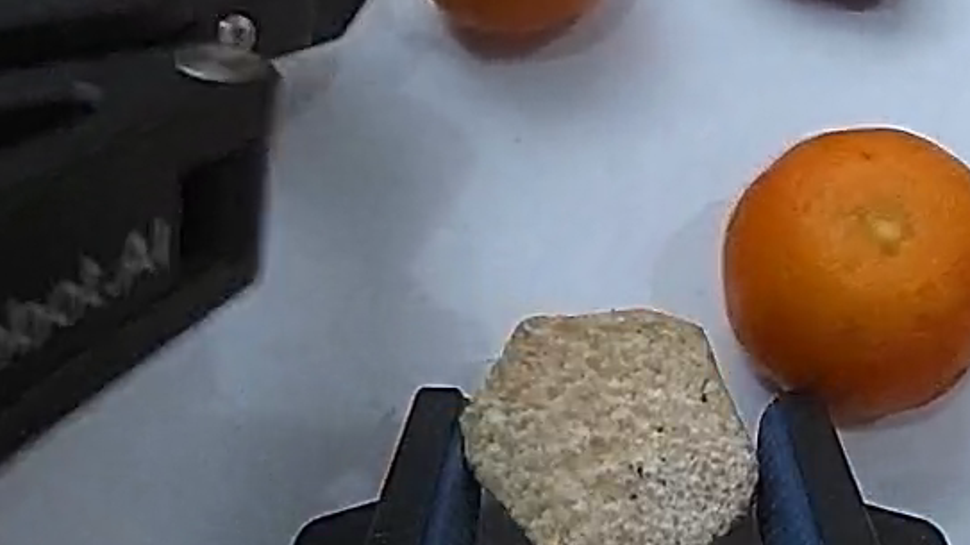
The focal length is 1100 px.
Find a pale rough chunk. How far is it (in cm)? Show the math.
Position in the image: (604, 429)
Opposite edges: (465, 451), (754, 451)
Apparent size = 754 - 465 = 289 px
Actual size ≈ 3.0 cm
Distance from the camera = focal length × actual size / apparent size = 1100 × 3.0 / 289 = 11.4 cm
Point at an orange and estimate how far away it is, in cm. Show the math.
Position in the image: (861, 261)
Opposite edges: (797, 388), (936, 145)
Apparent size = √((936 - 797)² + (388 - 145)²) = 280 px
Actual size ≈ 3.1 cm
Distance from the camera = focal length × actual size / apparent size = 1100 × 3.1 / 280 = 12.2 cm
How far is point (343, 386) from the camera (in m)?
0.135
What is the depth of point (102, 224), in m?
0.066
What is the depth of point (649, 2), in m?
0.169
